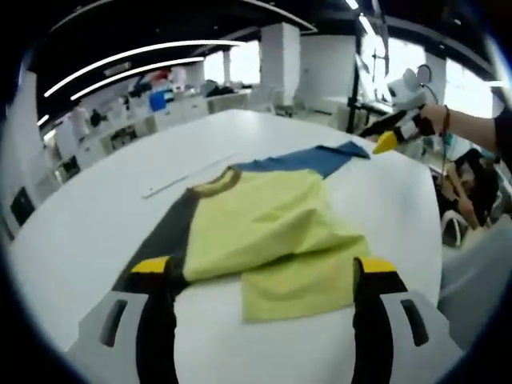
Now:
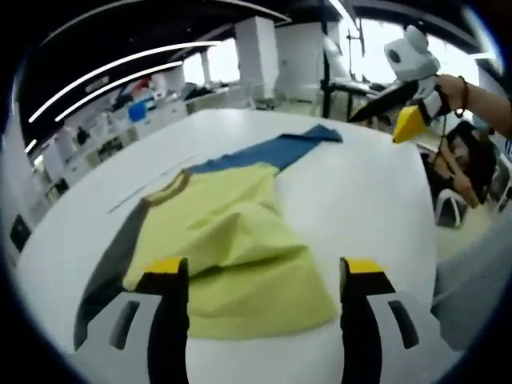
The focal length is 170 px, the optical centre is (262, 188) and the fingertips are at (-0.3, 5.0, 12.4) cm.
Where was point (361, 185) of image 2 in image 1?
[387, 197]
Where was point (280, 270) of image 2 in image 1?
[339, 257]
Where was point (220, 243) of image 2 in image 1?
[297, 233]
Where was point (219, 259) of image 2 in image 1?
[294, 247]
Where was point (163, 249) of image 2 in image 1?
[229, 239]
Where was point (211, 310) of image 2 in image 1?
[283, 292]
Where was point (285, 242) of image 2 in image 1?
[351, 233]
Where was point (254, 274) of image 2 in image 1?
[318, 260]
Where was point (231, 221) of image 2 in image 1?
[307, 215]
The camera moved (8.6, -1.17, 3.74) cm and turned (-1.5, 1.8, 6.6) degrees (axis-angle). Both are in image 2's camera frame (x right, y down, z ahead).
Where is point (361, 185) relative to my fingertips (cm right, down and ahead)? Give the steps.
Same point in image 1: (387, 197)
Lens distortion: too large to triangulate
Depth ≈ 26.4 cm
Right of the camera ≈ 17.5 cm
Down from the camera ≈ -0.5 cm
Offset = (right, down, depth) − fingertips = (17.5, -0.5, 26.4) − (-0.3, 5.0, 12.4) = (17.8, -5.5, 14.0) cm
Between the fingers? no
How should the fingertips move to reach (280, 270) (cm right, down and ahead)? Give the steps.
Same point in image 1: (339, 257)
Lens distortion: too large to triangulate
Depth ≈ 16.2 cm
Right of the camera ≈ 1.9 cm
Down from the camera ≈ 8.6 cm
Offset = (right, down, depth) − fingertips = (1.9, 8.6, 16.2) − (-0.3, 5.0, 12.4) = (2.2, 3.6, 3.8) cm
Between the fingers? no
